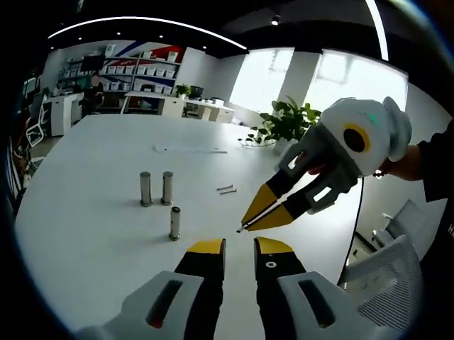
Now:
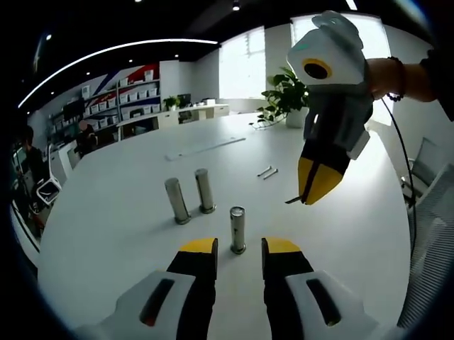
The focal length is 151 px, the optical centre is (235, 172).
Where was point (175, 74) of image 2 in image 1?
[197, 64]
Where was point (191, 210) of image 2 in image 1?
[154, 198]
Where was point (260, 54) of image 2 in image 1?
[282, 73]
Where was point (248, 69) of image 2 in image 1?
[265, 83]
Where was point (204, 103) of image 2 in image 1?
[213, 101]
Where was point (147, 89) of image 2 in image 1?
[165, 69]
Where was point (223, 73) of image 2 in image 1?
[241, 79]
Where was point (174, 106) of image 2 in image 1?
[184, 95]
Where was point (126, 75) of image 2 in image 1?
[152, 48]
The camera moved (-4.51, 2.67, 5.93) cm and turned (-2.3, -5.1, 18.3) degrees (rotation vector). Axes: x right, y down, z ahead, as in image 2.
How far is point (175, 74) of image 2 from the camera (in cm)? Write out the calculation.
In image 1: (197, 64)
Lens distortion: too large to triangulate
Depth ≈ 413.8 cm
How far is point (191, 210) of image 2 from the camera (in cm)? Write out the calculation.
In image 1: (154, 198)
Lens distortion: too large to triangulate
Depth ≈ 22.2 cm
